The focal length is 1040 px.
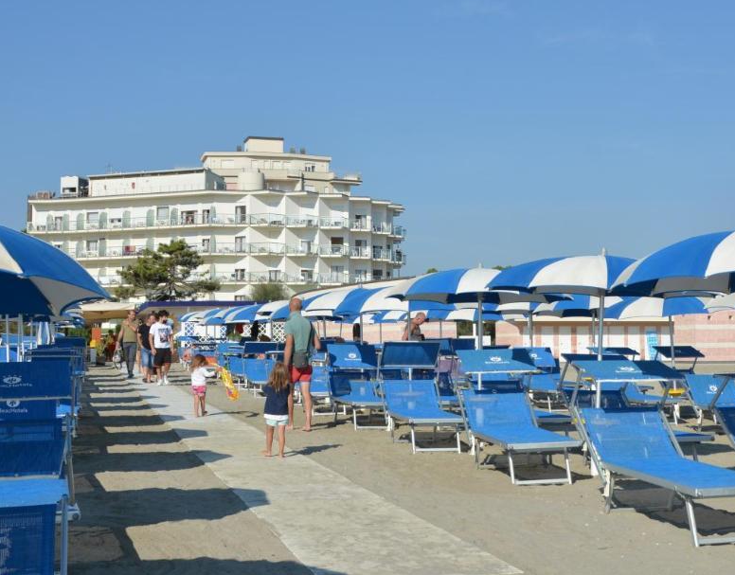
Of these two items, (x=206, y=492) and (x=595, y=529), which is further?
(x=206, y=492)

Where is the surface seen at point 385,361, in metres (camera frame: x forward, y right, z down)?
(15.25, 0.27, 1.07)

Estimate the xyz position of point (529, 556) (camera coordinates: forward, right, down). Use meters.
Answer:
(6.62, 1.02, 1.69)

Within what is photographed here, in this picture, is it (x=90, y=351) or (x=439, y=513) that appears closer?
(x=439, y=513)

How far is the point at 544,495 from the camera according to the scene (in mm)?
8875

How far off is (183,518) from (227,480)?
1.77 meters

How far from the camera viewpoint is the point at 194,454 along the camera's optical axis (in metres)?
11.3

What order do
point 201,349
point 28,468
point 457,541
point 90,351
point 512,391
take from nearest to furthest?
point 28,468, point 457,541, point 512,391, point 201,349, point 90,351

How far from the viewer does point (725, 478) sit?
23.1 feet

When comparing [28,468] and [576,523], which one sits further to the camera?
[576,523]

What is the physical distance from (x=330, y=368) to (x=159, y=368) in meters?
10.4

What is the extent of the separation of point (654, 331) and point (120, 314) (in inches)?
850

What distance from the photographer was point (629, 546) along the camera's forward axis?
22.8 feet

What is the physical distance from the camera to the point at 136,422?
48.9 ft

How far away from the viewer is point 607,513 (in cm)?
799

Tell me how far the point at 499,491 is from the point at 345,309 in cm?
1015

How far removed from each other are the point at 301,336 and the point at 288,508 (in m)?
4.02

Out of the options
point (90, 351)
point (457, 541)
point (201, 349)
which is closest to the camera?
point (457, 541)

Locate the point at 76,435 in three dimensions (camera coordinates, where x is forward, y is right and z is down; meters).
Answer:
(12.77, -3.51, 1.78)

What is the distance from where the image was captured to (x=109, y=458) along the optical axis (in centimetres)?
1089

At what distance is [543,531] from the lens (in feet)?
24.3

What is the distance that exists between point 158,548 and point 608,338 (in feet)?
97.4

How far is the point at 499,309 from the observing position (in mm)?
23897
